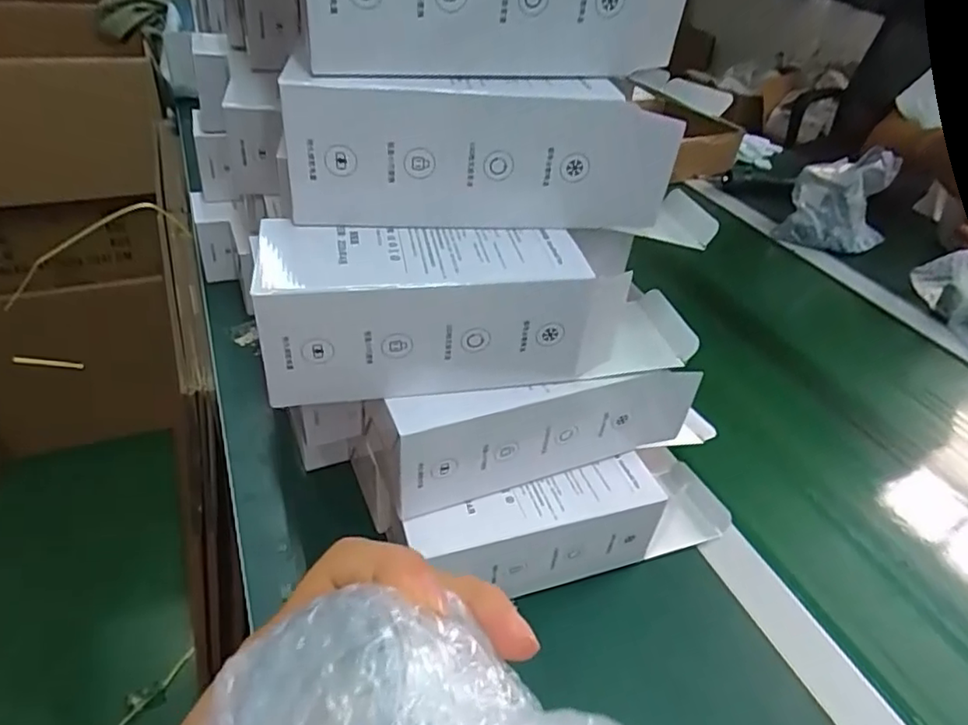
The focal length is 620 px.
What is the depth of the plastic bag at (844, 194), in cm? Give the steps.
Opposite edges: (771, 236), (883, 236)
Actual span ~ 14.9 cm
Apparent span = 883 - 771 = 112 px
Distance = focal length * actual span / apparent span = 620 * 14.9 / 112 = 82.5 cm
